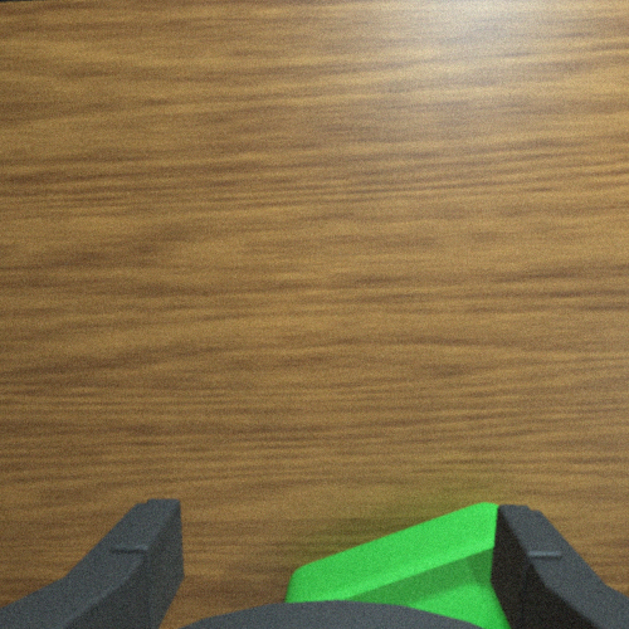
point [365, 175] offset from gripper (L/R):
1.3 cm right
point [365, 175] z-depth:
26.9 cm
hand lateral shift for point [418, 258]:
4.5 cm right
